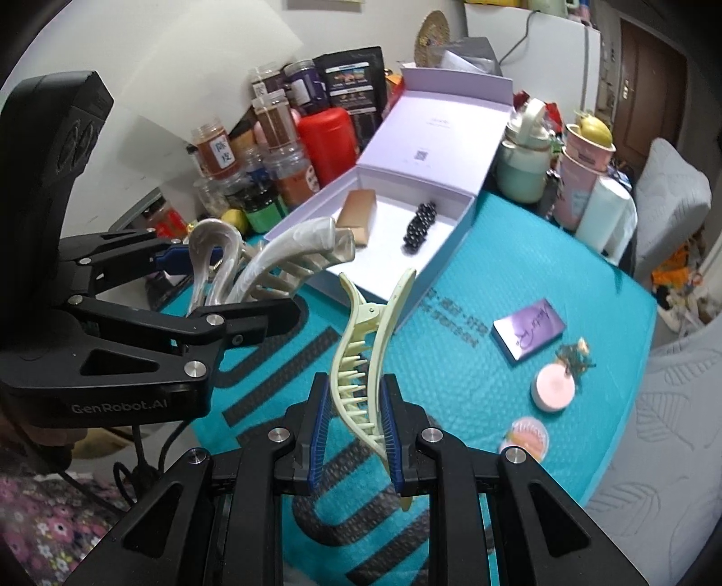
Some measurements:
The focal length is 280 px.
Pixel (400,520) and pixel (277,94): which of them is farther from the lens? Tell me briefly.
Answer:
The more distant is pixel (277,94).
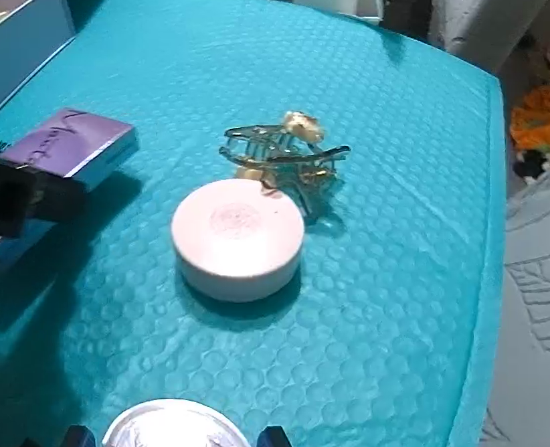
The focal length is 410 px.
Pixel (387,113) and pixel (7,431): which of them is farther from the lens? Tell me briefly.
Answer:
The more distant is pixel (387,113).
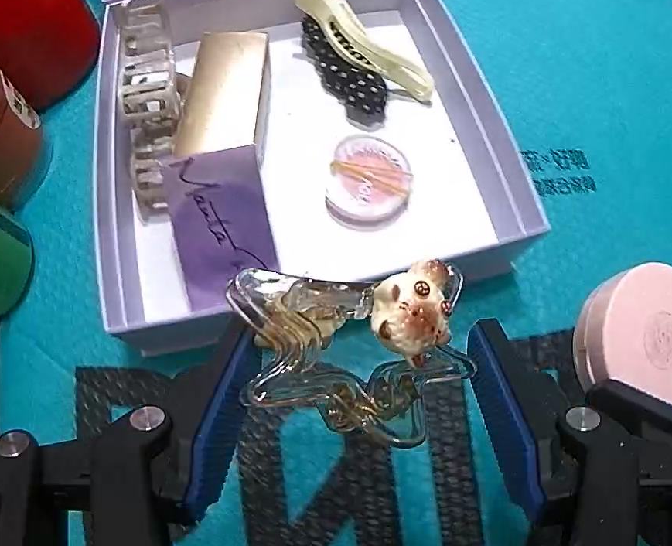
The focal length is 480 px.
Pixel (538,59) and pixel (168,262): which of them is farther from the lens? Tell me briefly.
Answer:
The more distant is pixel (538,59).
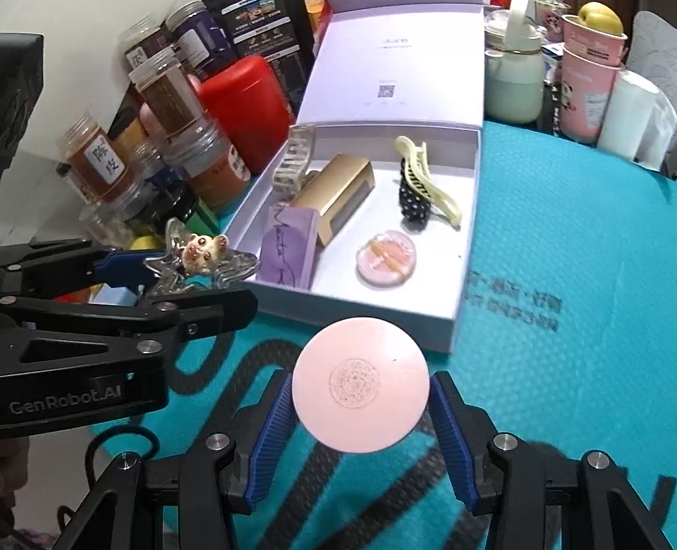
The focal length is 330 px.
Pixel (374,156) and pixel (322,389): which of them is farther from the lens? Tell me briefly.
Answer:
The more distant is pixel (374,156).
